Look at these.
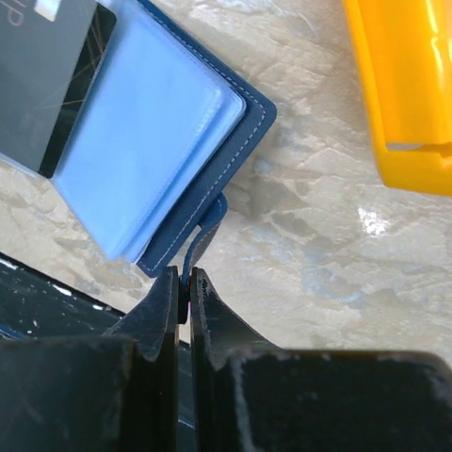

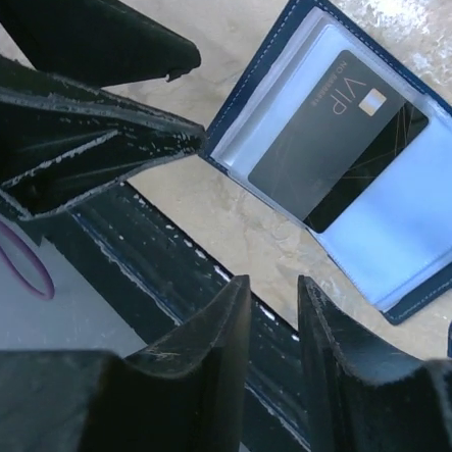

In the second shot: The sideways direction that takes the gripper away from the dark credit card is left.
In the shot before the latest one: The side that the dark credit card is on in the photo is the left.
